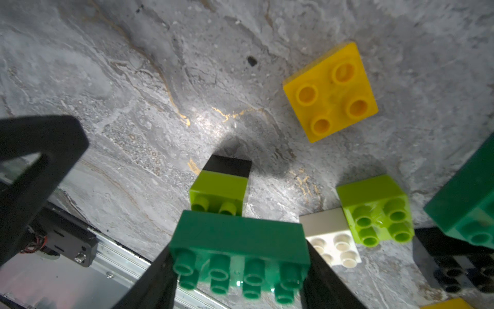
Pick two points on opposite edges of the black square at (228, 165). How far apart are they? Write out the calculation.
Real size ≈ 3.0 cm
Endpoints: (207, 162), (250, 169)
Size in the image = √((250 − 207)² + (169 − 162)²) = 44 px
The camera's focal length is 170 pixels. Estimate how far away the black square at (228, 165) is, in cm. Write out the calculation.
Depth = focal length × real size / size in the image = 170 × 3.0 / 44 = 11.6 cm
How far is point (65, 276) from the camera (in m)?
0.292
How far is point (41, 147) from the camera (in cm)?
5.5
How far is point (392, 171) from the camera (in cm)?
10.8
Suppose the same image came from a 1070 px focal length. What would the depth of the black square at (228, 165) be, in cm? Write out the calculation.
Depth = focal length × real size / size in the image = 1070 × 3.0 / 44 = 73.0 cm
